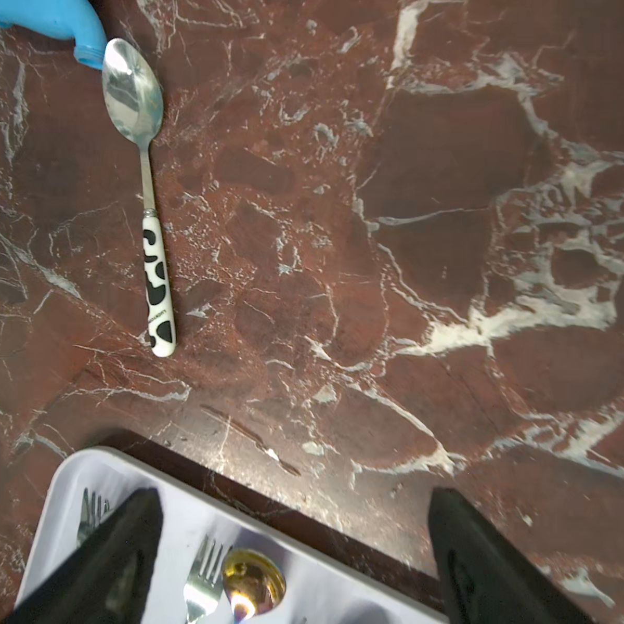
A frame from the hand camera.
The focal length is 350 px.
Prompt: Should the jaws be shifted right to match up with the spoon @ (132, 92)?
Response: no

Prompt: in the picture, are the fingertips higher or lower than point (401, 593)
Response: higher

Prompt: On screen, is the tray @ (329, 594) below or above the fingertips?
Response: below

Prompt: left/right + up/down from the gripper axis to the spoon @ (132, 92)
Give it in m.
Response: 0.100 m left; 0.102 m up

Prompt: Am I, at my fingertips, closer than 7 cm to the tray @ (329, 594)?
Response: no

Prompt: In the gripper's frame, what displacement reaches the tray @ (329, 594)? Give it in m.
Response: 0.021 m right; 0.146 m down; 0.052 m forward

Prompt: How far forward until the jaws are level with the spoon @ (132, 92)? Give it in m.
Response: 0.182 m

